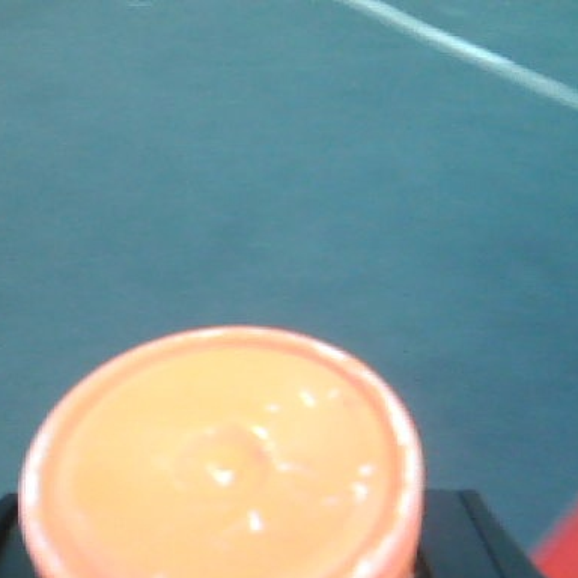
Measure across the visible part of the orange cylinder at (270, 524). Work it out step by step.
Actual span ≈ 4.7 cm
Opposite edges: (20, 524), (420, 524)
Apparent span = 420 - 20 = 400 px
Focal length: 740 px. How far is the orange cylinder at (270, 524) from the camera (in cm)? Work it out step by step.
Distance = focal length * actual span / apparent span = 740 * 4.7 / 400 = 8.7 cm
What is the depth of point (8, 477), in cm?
45.3
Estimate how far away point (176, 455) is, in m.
0.094
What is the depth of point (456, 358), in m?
0.529
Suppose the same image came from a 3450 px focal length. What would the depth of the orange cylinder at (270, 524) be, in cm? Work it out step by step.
Distance = focal length * actual span / apparent span = 3450 * 4.7 / 400 = 40.5 cm
